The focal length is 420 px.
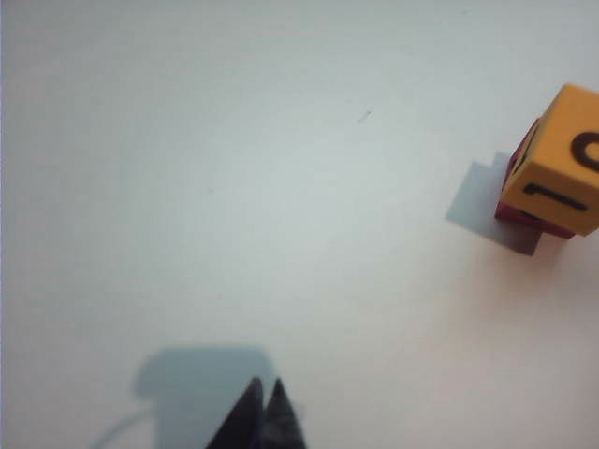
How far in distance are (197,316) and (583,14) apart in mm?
397

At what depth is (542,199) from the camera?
9.05 inches

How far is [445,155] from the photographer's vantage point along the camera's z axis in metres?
0.323

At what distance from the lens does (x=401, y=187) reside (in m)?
0.318

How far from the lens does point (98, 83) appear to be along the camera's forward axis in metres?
0.380

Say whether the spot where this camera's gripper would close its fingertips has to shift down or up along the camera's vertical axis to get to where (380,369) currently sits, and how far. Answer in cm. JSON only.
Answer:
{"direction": "down", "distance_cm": 5.6}

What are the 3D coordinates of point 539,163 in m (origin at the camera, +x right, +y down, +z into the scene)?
(0.113, -0.030, 0.207)

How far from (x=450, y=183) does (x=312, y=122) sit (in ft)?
0.390

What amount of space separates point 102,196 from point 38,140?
86 mm

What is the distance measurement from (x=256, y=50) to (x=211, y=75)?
0.046 metres

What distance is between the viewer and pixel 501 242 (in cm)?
29.7

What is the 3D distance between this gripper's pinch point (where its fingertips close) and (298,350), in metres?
0.196

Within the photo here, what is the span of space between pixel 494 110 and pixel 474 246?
0.113 meters

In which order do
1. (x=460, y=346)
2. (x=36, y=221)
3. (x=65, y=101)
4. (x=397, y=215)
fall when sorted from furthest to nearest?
(x=65, y=101) → (x=36, y=221) → (x=397, y=215) → (x=460, y=346)

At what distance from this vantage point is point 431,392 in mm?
269

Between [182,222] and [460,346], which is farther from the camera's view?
[182,222]

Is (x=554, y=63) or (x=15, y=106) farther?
(x=15, y=106)

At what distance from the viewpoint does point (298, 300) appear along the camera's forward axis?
29.7 cm

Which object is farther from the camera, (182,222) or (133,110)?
(133,110)

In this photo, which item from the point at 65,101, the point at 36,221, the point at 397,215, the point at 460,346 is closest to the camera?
the point at 460,346

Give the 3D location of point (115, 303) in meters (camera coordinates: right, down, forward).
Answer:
(-0.139, 0.057, 0.310)

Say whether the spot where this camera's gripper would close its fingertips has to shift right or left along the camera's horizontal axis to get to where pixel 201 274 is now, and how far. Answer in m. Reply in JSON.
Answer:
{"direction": "left", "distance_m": 0.068}

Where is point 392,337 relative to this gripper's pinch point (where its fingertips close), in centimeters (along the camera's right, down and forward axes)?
(6.6, 3.6, 18.7)

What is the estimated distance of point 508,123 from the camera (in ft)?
1.072

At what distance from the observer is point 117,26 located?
1.315ft

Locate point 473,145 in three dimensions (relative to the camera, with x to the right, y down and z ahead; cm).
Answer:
(12.6, -6.1, 32.4)

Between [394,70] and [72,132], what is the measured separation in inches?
10.91
